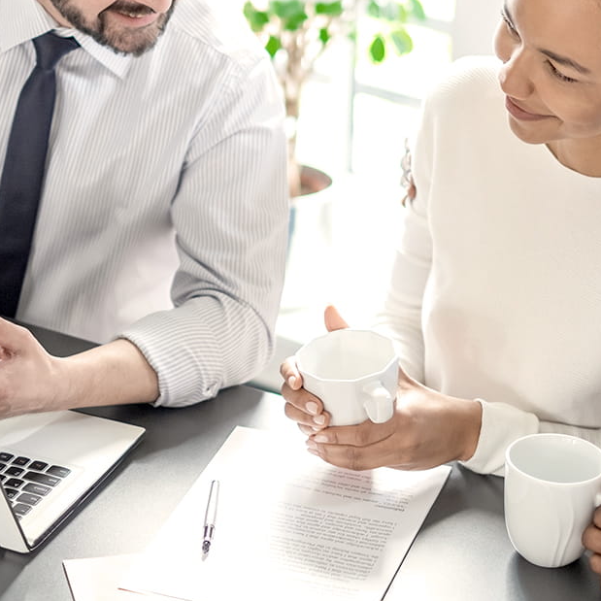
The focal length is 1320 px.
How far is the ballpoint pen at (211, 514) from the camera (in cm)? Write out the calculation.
Edge pixels: (216, 480), (203, 559)
Physical span parallel to the image plane ≈ 7.2 cm
Apparent span = √((216 - 203)² + (559 - 480)²) = 80 px
Distance = focal length × physical span / apparent span = 1320 × 7.2 / 80 = 118.8 cm
